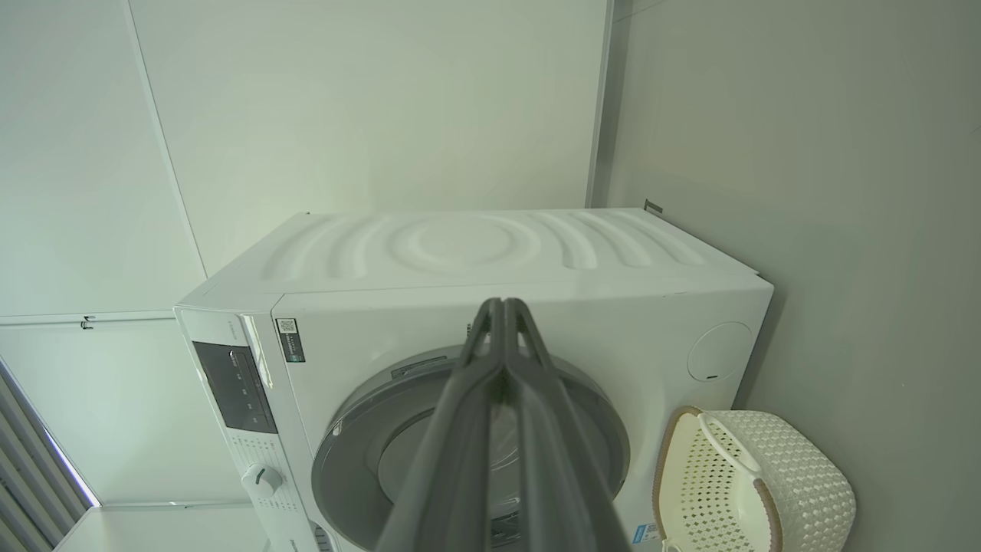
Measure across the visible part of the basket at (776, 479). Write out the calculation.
Physical size ~ 26.1 cm
Edge pixels: (654, 479), (845, 479)
Size in the image = 845 - 654 = 191 px
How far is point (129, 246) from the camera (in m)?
0.993
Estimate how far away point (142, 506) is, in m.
1.343
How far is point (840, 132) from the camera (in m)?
0.445
